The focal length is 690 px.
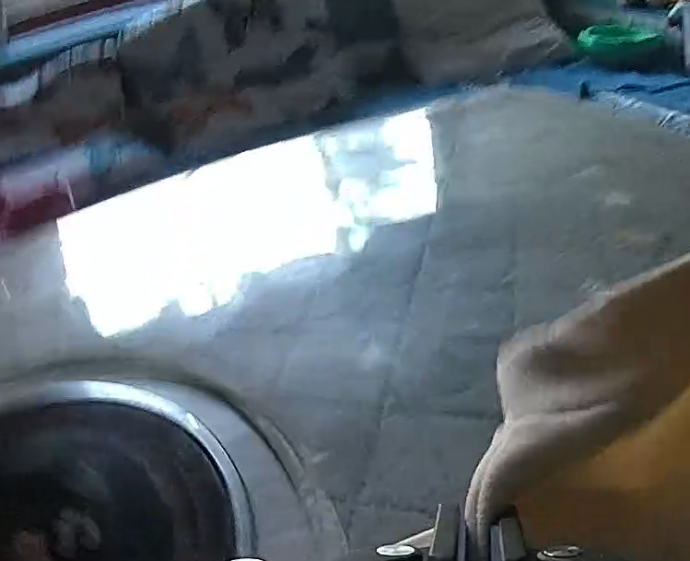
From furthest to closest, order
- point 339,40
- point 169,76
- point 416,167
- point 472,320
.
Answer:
1. point 339,40
2. point 169,76
3. point 416,167
4. point 472,320

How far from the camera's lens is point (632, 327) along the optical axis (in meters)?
0.17

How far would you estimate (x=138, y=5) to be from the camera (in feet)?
6.66

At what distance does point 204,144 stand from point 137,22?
0.41 metres

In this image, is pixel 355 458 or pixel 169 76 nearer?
pixel 355 458

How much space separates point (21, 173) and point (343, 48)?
1.06 m

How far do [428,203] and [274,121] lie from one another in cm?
146.4

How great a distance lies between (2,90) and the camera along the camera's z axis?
158.4 centimetres

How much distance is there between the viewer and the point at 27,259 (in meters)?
0.49

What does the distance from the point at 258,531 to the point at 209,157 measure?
1568mm

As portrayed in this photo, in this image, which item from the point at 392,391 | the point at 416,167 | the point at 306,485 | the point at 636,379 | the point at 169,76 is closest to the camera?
the point at 636,379

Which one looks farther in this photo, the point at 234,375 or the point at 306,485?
the point at 234,375

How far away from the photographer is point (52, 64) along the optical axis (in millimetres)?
1651

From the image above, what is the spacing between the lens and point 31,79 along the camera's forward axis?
1.61 meters

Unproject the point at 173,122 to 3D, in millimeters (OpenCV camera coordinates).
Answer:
(-466, -421, 1768)

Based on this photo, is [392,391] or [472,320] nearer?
[392,391]

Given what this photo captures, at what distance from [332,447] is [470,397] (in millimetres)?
64

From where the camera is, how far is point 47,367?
1.175ft

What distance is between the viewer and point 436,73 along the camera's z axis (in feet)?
6.81

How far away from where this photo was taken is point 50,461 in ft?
0.96

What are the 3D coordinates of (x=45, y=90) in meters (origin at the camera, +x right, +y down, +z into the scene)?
(-0.779, -0.491, 1.595)

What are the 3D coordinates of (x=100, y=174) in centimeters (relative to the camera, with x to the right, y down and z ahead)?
(-57.7, -25.3, 152.8)

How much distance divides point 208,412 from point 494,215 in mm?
239
